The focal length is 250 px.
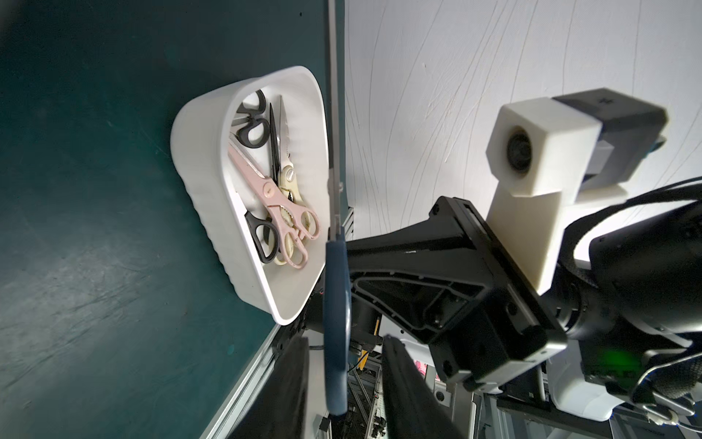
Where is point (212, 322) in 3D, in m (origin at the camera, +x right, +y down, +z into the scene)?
(-0.141, 0.108, 0.257)

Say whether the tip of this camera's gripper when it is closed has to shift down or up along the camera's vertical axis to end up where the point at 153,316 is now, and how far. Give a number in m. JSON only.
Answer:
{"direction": "down", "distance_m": 0.027}

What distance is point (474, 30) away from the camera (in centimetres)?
44.8

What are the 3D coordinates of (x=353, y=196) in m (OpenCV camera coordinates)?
(0.017, -0.041, 0.674)

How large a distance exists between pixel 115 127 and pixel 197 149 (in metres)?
0.046

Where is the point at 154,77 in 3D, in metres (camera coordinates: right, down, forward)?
(-0.134, -0.088, 0.171)

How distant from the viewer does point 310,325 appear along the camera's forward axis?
17.59 inches

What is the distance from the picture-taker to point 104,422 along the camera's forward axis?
17.3 centimetres

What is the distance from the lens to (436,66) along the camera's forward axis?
491 millimetres

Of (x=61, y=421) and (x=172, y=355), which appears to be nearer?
(x=61, y=421)

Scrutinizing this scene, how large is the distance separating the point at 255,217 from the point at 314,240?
101mm

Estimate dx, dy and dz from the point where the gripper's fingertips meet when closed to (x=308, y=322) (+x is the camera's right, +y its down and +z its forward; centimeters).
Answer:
(-7.2, 13.7, 35.2)

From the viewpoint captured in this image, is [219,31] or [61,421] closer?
[61,421]

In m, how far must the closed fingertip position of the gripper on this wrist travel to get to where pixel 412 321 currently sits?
0.069

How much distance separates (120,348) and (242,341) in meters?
0.149

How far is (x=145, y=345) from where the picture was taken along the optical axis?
19.3cm

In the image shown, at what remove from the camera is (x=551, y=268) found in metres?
0.117

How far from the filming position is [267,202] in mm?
274

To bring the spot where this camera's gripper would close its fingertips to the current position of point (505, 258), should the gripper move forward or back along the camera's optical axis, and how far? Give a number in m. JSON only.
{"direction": "forward", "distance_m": 0.040}

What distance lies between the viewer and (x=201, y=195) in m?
0.193

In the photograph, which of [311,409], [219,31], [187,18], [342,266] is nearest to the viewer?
[342,266]

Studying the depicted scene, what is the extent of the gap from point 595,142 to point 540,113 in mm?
20

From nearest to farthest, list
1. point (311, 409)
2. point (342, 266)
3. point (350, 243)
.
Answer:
point (342, 266) → point (350, 243) → point (311, 409)

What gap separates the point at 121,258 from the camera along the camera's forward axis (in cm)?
16.8

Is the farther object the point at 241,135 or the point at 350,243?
the point at 241,135

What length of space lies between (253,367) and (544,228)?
1.223ft

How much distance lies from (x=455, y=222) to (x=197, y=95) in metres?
0.221
